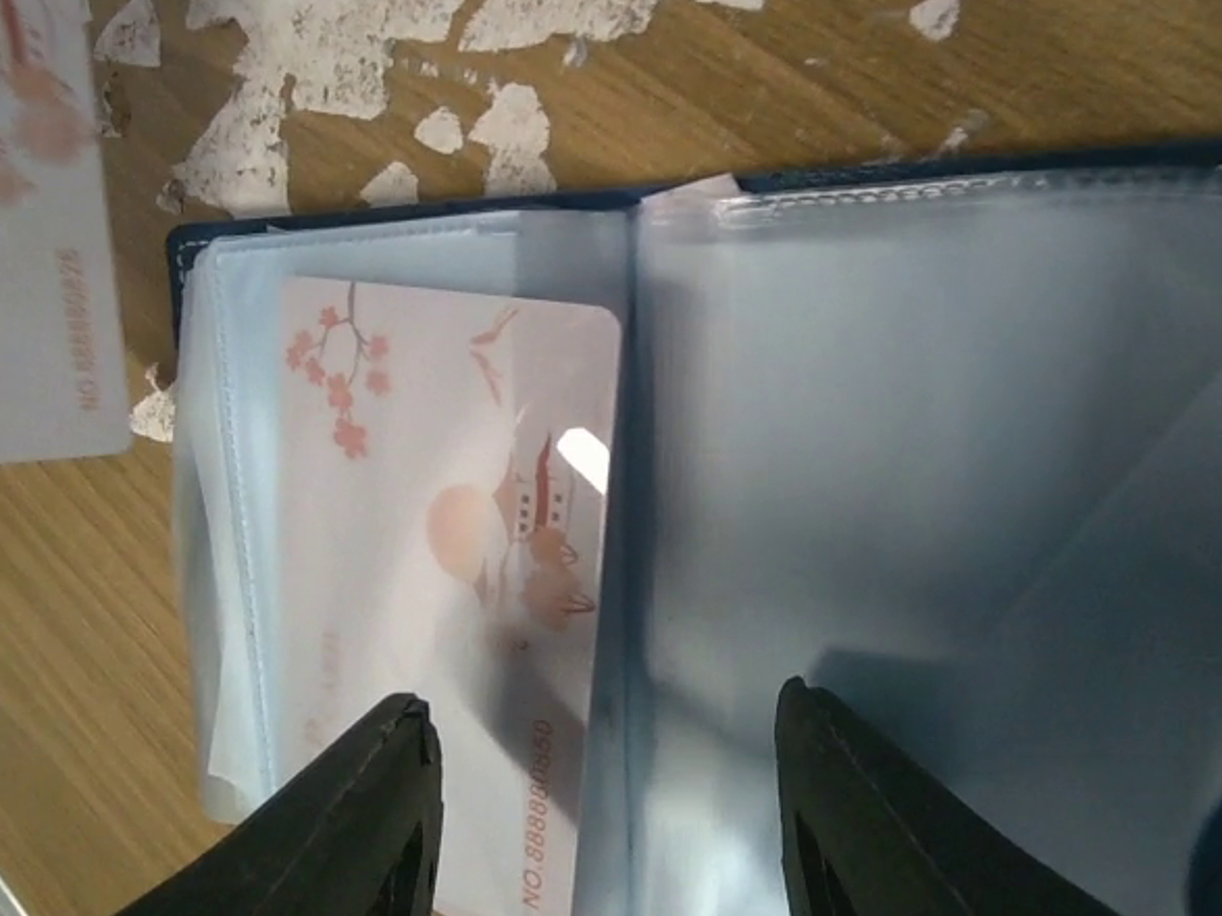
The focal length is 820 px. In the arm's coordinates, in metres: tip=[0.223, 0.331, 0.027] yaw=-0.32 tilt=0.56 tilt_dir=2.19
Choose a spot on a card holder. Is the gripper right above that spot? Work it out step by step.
Card holder: pixel (935, 413)
Going straight down, the gripper lands at: (630, 716)
Error right in the picture ≈ 0.033 m
Error up in the picture ≈ 0.038 m
Picture right, in the arm's axes = (cos(yaw), sin(yaw)) = (cos(-0.32), sin(-0.32)) = (0.949, -0.315)
Picture up, in the arm's axes = (-sin(yaw), cos(yaw)) = (0.315, 0.949)
Move = error right * picture right + error up * picture up = 0.033 * (0.949, -0.315) + 0.038 * (0.315, 0.949) = (0.043, 0.026) m
Goal = tip + move = (0.223, 0.331) + (0.043, 0.026) = (0.266, 0.357) m
Distance to move = sqrt(0.043^2 + 0.026^2) = 0.050 m
Lined up (within 0.02 m)? 0.050 >= 0.02, so no
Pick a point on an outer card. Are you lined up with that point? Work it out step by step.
Outer card: pixel (19, 267)
Going straight down, the gripper lands at: (630, 716)
Error right in the picture ≈ -0.081 m
Error up in the picture ≈ 0.056 m
Picture right, in the arm's axes = (cos(yaw), sin(yaw)) = (cos(-0.32), sin(-0.32)) = (0.949, -0.315)
Picture up, in the arm's axes = (-sin(yaw), cos(yaw)) = (0.315, 0.949)
Move = error right * picture right + error up * picture up = -0.081 * (0.949, -0.315) + 0.056 * (0.315, 0.949) = (-0.059, 0.079) m
Goal = tip + move = (0.223, 0.331) + (-0.059, 0.079) = (0.164, 0.410) m
Distance to move = sqrt((-0.059)^2 + 0.079^2) = 0.099 m
Lined up (within 0.02 m)? 0.099 >= 0.02, so no
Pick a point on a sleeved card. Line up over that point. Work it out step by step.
Sleeved card: pixel (446, 579)
Going straight down, the gripper lands at: (630, 716)
Error right in the picture ≈ -0.023 m
Error up in the picture ≈ 0.016 m
Picture right, in the arm's axes = (cos(yaw), sin(yaw)) = (cos(-0.32), sin(-0.32)) = (0.949, -0.315)
Picture up, in the arm's axes = (-sin(yaw), cos(yaw)) = (0.315, 0.949)
Move = error right * picture right + error up * picture up = -0.023 * (0.949, -0.315) + 0.016 * (0.315, 0.949) = (-0.017, 0.022) m
Goal = tip + move = (0.223, 0.331) + (-0.017, 0.022) = (0.206, 0.353) m
Distance to move = sqrt((-0.017)^2 + 0.022^2) = 0.028 m
Lined up before the move (within 0.02 m)? 0.028 >= 0.02, so no
